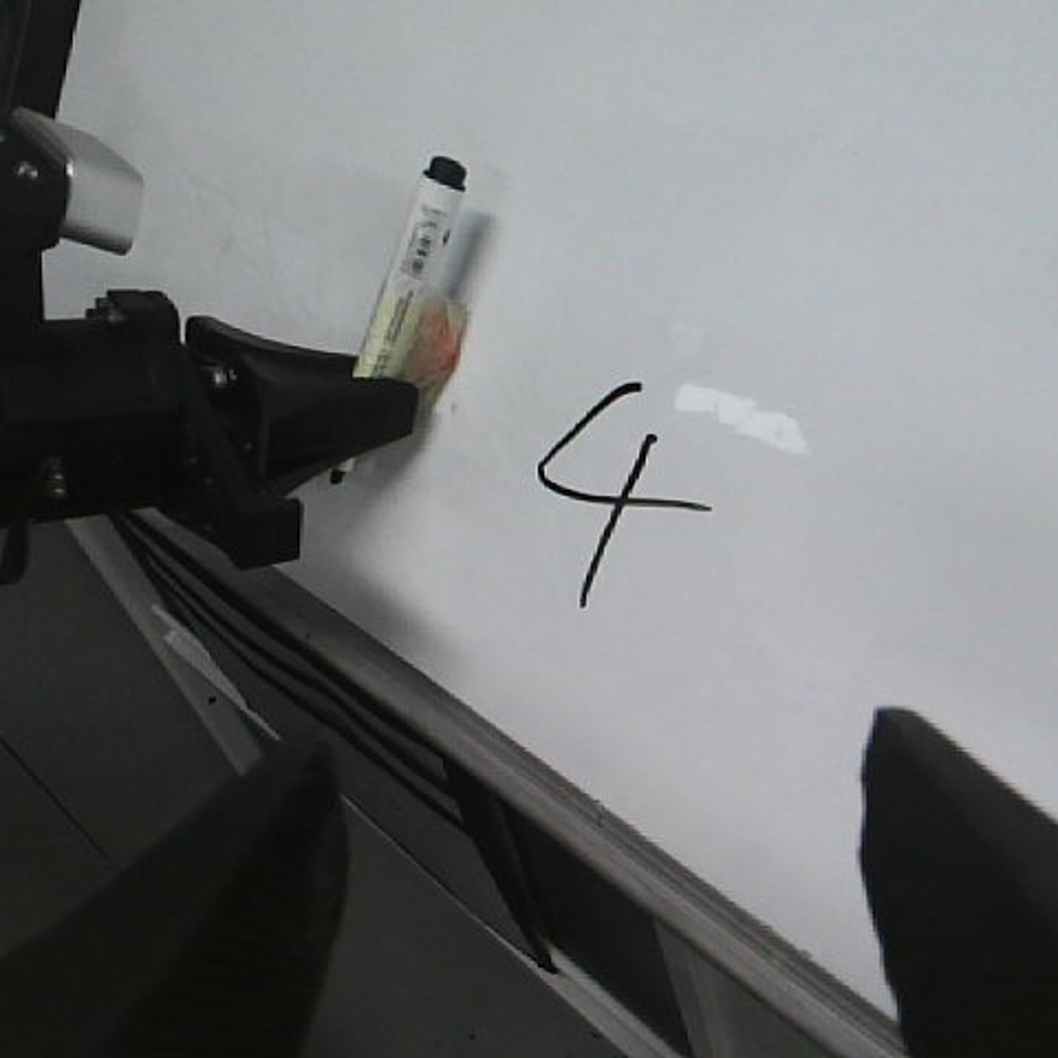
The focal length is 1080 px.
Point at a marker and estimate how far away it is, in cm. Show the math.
Location: (395, 325)
Edge pixels: (375, 378), (453, 161)
Span in pixels = √((453 − 375)² + (378 − 161)²) = 231 px
True span ≈ 8.2 cm
Distance = focal length × true span / span in pixels = 1080 × 8.2 / 231 = 38.3 cm
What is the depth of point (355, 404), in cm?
38.0
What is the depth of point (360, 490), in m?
0.45
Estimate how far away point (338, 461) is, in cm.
38.9
